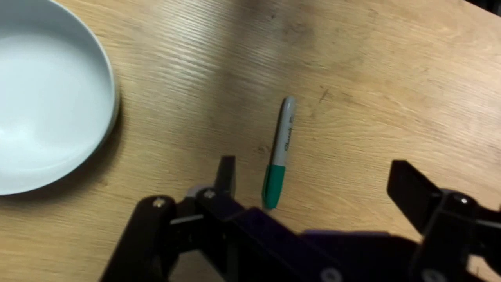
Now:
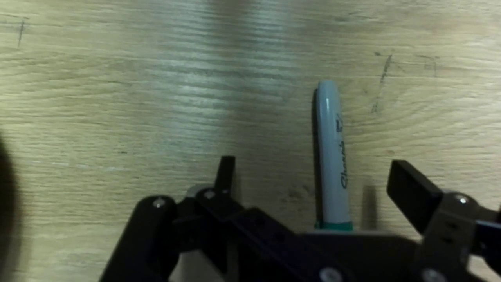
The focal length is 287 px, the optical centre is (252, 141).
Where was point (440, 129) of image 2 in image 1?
[342, 133]
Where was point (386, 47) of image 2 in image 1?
[327, 84]
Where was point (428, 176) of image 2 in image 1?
[329, 155]
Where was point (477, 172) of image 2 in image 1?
[353, 159]
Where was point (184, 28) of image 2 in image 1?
[223, 48]
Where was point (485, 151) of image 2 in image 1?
[360, 149]
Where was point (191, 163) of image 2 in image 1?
[212, 121]
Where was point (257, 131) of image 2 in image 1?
[249, 113]
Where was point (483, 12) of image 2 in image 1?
[381, 77]
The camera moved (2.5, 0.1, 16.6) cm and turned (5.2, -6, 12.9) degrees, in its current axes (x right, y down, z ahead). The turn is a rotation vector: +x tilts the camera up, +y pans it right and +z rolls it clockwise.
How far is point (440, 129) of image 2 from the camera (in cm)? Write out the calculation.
In image 1: (342, 133)
Lens distortion: small
With the camera's turn undone = (342, 133) rotated by (-5.2, 6, -12.9) degrees = (375, 135)
Shift in x = 375 − 440 = -65 px
Pixels from centre = 375 − 252 = 123 px
Depth = (focal length × move right − pixels from centre × move ahead) ÷ shift = (287 × 2.5 − 123 × 16.6) ÷ (-65) = (717.5 − 2041.8) ÷ (-65) = -1324.3 ÷ (-65) = 20.4 cm
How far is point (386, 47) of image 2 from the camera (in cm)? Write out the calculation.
In image 1: (327, 84)
Lens distortion: small
With the camera's turn undone = (327, 84) rotated by (-5.2, 6, -12.9) degrees = (346, 90)
Shift in y = 90 − 47 = 43 px
Pixels from centre = 90 − 141 = -51 px
Depth = (focal length × move down − pixels from centre × move ahead) ÷ shift = (287 × 0.1 − (-51) × 16.6) ÷ 43 = (28.7 − (-846.6)) ÷ 43 = 875.3 ÷ 43 = 20.4 cm
